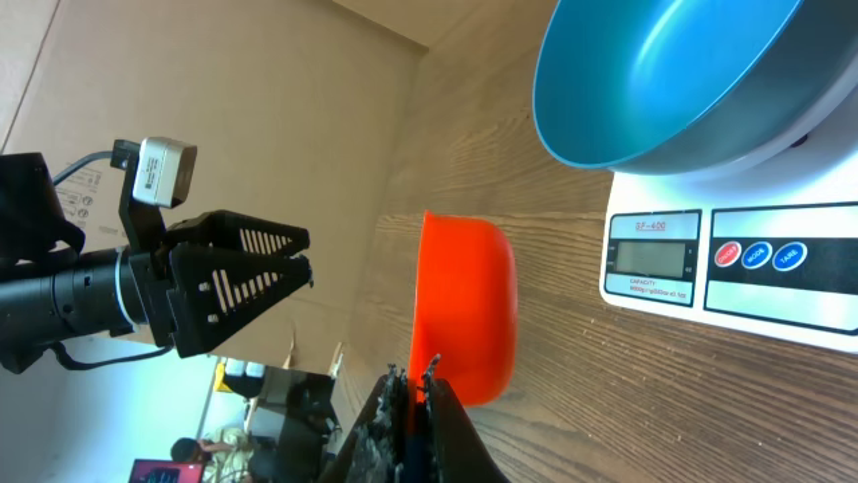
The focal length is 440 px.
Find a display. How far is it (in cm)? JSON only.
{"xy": [653, 259], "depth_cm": 27.1}
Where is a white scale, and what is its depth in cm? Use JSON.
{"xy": [731, 247], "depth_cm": 22.8}
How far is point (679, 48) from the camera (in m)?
0.27
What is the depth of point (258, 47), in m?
0.86
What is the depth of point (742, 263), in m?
0.22
